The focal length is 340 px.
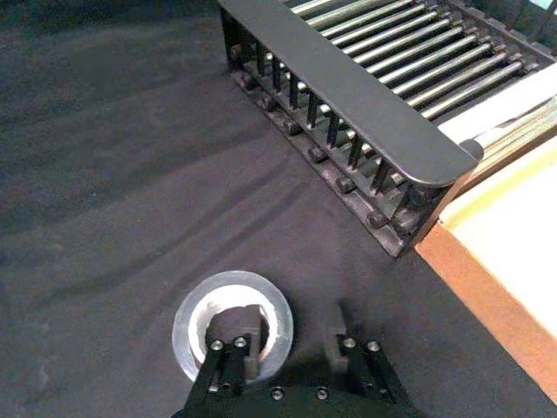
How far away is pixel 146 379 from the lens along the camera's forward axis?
0.179 metres

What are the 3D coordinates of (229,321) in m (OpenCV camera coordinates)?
(-0.029, 0.061, 0.194)

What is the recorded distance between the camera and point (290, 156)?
257 mm

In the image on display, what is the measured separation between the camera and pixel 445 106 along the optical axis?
0.871 ft

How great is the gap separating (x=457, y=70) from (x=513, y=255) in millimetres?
177

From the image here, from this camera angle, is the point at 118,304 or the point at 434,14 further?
the point at 434,14

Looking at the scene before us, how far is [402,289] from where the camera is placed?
202 millimetres

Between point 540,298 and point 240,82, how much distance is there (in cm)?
26.7

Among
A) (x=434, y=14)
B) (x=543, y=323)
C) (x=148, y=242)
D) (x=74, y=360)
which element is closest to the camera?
(x=543, y=323)

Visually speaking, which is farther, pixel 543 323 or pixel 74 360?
pixel 74 360

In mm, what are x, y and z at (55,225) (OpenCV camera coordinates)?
(-153, 7, 230)

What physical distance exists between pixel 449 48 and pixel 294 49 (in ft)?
0.640

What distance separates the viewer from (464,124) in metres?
0.164

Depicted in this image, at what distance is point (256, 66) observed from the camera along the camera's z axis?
0.282 metres

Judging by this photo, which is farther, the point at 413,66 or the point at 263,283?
the point at 413,66

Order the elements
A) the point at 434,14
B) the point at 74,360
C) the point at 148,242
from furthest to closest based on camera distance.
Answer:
the point at 434,14 > the point at 148,242 > the point at 74,360

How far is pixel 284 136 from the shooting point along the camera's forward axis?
268mm

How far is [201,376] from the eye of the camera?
0.472 ft

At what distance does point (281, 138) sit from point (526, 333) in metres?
0.195

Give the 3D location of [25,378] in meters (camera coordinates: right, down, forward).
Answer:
(-0.135, 0.087, 0.180)

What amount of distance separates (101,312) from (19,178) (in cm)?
13.3

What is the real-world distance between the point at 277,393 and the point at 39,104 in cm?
31.3

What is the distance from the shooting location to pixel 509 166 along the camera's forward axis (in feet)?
0.653
